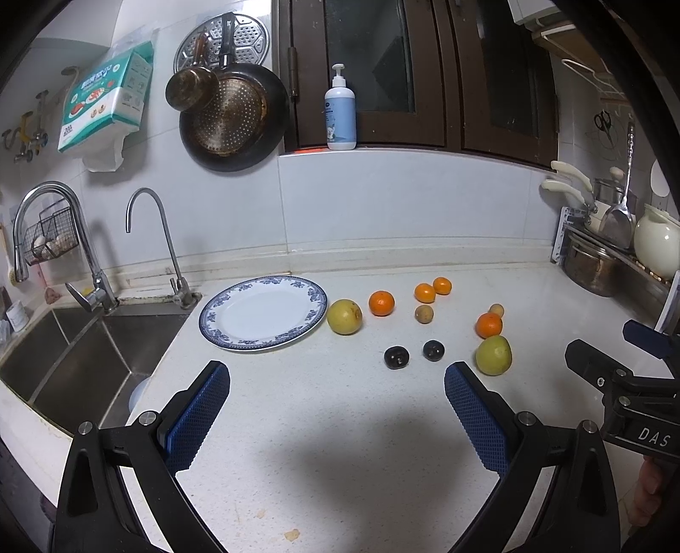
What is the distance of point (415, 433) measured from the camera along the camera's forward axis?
0.223 m

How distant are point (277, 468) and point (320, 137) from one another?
22.31 inches

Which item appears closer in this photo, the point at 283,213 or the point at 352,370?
the point at 352,370

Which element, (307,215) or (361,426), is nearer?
(361,426)

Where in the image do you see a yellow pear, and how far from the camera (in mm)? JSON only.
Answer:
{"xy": [344, 317], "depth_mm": 345}

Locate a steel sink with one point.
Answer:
(64, 362)

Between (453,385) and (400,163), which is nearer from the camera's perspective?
(453,385)

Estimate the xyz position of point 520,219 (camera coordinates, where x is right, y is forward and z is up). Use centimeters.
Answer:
(45.5, 51.7, 17.1)

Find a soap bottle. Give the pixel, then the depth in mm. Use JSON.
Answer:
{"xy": [340, 115], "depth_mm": 416}

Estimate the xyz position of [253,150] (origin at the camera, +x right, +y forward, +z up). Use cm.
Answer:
(-15.2, 40.9, 25.0)

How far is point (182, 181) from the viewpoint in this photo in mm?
451

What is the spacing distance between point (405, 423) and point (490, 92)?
0.710 meters

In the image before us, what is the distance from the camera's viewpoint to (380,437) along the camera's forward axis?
0.223 metres

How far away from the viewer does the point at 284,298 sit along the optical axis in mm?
455

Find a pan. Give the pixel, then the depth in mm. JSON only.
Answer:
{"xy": [234, 119], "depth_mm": 365}

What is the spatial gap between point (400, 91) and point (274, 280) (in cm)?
49.5

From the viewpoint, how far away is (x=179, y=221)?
1.614ft

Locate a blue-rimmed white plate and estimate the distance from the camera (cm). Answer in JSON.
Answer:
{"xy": [264, 313], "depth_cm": 41.8}

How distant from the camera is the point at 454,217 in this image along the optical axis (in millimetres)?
517

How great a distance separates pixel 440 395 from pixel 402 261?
336mm

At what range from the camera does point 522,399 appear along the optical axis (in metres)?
0.232

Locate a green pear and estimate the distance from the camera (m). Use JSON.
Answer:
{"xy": [493, 355], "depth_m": 0.256}

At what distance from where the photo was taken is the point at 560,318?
13.80 inches
